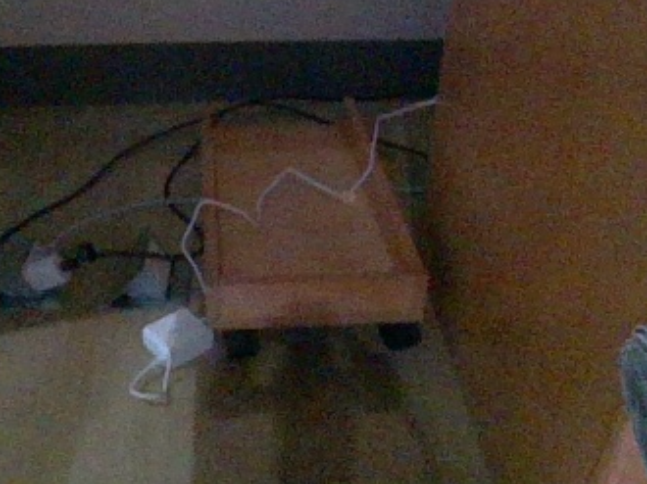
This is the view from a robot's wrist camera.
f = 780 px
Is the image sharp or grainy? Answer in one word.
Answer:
Grainy
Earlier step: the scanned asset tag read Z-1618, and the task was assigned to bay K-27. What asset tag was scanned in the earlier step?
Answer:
The scanned asset tag was Z-1618.
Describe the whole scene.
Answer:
A low wooden platform on dark wheels sits on the floor near a wall with a dark baseboard, beside a large brown panel. A thin white cable lies across it, and black cables, plugs and a white adapter are on the floor to its left.
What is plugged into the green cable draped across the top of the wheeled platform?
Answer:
The cable draped across it is white, not green, and what it connects to isn't clear.
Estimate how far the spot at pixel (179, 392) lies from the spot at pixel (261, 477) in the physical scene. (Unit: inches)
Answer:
roughly 5.4 inches
